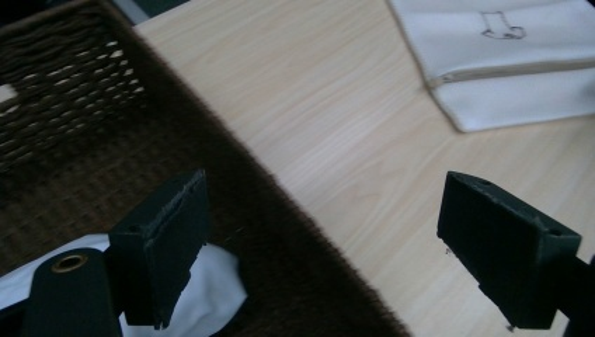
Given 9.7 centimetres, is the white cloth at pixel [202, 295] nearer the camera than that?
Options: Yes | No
No
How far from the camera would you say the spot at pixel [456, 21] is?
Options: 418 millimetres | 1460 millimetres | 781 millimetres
418 millimetres
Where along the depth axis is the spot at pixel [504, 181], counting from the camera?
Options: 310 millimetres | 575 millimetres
310 millimetres
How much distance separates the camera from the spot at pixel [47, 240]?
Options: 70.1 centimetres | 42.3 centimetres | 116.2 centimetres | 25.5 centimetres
25.5 centimetres
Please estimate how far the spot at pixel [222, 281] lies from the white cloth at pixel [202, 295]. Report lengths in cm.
1.6 centimetres.
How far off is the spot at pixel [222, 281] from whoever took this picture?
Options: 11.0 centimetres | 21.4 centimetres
21.4 centimetres
